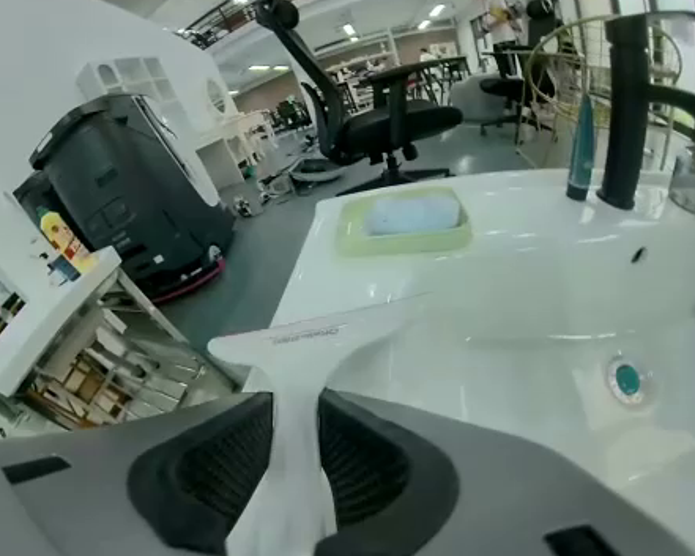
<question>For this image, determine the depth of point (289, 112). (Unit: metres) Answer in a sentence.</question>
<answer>The depth of point (289, 112) is 5.009 m.</answer>
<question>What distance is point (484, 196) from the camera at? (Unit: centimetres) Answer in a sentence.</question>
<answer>From the lens, point (484, 196) is about 23.2 cm away.</answer>
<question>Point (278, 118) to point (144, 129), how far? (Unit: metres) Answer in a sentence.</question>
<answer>The straight-line distance between point (278, 118) and point (144, 129) is 5.515 m.</answer>
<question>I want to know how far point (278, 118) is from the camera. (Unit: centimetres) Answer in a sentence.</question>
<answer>Point (278, 118) is at a depth of 510.1 cm.</answer>
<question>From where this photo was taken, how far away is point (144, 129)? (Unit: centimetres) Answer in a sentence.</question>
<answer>The camera is separated from point (144, 129) by 73.7 cm.</answer>
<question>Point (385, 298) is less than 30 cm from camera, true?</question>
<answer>Yes</answer>
